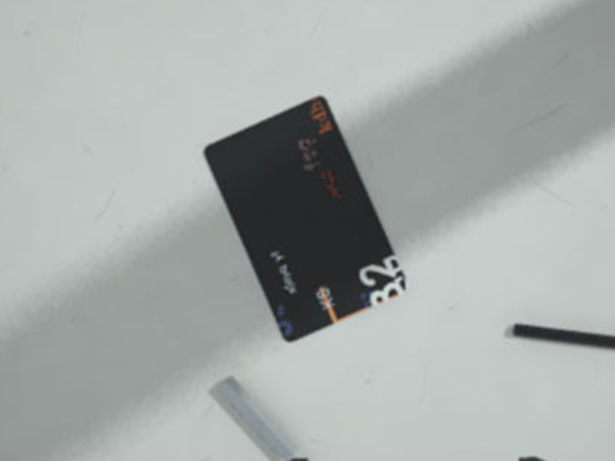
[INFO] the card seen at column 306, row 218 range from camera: 24 centimeters
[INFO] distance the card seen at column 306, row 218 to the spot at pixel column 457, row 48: 9 centimeters
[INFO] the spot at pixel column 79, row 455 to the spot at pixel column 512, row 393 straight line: 17 centimeters
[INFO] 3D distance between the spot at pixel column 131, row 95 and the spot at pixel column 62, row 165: 4 centimeters
